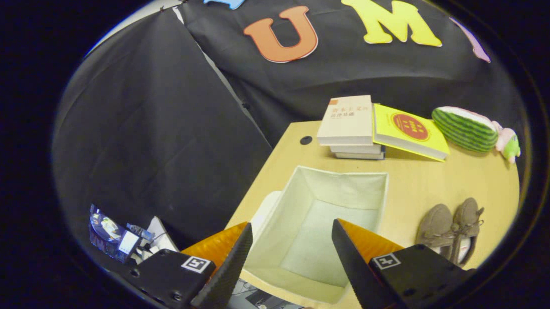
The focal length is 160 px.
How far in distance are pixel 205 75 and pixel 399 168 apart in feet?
3.33

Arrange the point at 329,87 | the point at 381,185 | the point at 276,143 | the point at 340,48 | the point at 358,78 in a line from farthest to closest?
the point at 276,143 > the point at 329,87 > the point at 358,78 > the point at 340,48 > the point at 381,185

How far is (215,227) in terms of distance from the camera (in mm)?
900

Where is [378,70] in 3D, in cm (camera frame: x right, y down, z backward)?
(41.2, -41.1, -49.0)

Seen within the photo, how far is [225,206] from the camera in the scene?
946 millimetres

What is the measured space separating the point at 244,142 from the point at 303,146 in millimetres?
431

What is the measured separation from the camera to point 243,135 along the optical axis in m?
0.98

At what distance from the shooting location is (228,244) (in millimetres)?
98

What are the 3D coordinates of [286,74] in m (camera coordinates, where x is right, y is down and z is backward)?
(0.045, -0.449, -0.715)

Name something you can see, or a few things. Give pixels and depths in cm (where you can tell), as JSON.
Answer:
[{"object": "open storage box", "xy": [285, 210], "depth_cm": 32.6}, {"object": "shoes", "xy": [449, 229]}]

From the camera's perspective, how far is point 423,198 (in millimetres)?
283

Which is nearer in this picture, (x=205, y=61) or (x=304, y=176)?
(x=304, y=176)

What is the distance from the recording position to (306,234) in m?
0.38

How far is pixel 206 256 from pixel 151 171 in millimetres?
809

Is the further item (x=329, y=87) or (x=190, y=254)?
(x=329, y=87)

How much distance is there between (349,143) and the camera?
45.6cm

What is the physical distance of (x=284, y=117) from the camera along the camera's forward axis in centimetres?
94.4

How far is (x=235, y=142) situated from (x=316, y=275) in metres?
0.85
